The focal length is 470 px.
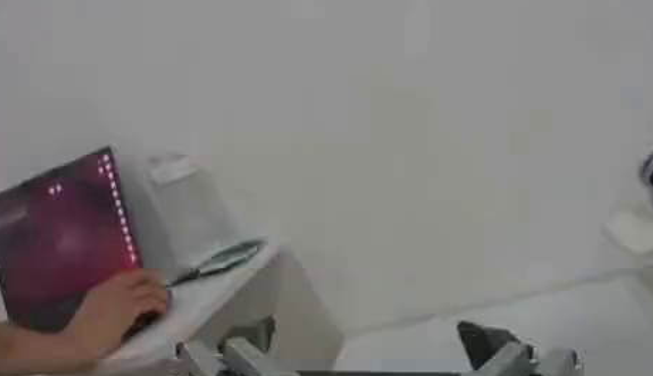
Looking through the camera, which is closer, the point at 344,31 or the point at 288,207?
the point at 344,31

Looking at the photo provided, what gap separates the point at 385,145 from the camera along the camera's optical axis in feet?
2.375

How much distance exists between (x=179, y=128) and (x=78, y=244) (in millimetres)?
295

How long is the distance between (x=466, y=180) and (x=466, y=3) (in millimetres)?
249

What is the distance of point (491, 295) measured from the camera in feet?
2.379

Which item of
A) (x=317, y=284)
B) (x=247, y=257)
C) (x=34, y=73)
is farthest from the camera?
(x=34, y=73)

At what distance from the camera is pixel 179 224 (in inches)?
33.46

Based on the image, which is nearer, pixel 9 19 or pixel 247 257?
pixel 247 257

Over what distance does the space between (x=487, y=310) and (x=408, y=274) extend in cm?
13.5

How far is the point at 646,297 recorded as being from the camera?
0.371 m

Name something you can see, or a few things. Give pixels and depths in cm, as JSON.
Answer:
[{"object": "laptop", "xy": [57, 236], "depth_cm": 88.9}]

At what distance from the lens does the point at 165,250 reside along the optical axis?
0.883 metres

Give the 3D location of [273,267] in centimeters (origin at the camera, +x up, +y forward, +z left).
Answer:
(-14.1, 82.7, 9.3)

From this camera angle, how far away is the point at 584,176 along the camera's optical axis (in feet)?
2.141

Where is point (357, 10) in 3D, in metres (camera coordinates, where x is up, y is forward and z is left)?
(0.257, 0.692, -0.046)

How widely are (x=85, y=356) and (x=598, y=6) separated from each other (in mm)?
753

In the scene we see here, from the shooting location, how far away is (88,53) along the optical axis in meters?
0.838

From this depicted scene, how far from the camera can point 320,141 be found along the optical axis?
2.467ft
